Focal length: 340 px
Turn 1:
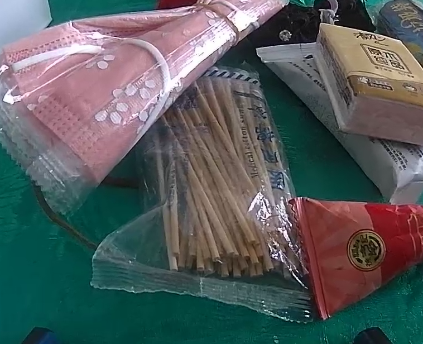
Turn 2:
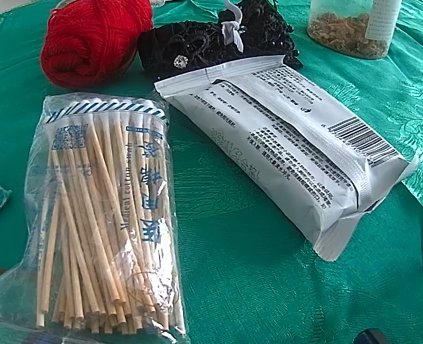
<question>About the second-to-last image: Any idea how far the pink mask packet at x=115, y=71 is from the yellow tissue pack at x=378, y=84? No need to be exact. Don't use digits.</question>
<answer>Eleven centimetres.</answer>
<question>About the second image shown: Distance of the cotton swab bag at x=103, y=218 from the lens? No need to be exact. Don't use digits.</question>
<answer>Twelve centimetres.</answer>
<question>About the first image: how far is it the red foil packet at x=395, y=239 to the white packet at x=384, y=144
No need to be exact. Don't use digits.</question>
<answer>Six centimetres.</answer>
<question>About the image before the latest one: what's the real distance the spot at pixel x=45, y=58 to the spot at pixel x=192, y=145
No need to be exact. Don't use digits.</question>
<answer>Seven centimetres.</answer>
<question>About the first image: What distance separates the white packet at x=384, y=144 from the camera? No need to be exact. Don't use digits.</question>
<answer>Fifteen centimetres.</answer>
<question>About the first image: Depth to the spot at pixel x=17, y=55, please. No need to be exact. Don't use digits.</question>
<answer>Eleven centimetres.</answer>
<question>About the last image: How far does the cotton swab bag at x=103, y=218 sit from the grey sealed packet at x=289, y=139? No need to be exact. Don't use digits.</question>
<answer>Nine centimetres.</answer>
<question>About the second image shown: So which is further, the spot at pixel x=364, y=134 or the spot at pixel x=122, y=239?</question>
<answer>The spot at pixel x=364, y=134.</answer>
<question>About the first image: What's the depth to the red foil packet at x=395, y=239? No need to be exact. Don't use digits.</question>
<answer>Eleven centimetres.</answer>
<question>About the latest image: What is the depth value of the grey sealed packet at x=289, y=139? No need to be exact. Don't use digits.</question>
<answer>Sixteen centimetres.</answer>
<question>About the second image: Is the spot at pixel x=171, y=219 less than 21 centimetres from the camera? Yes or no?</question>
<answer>Yes.</answer>
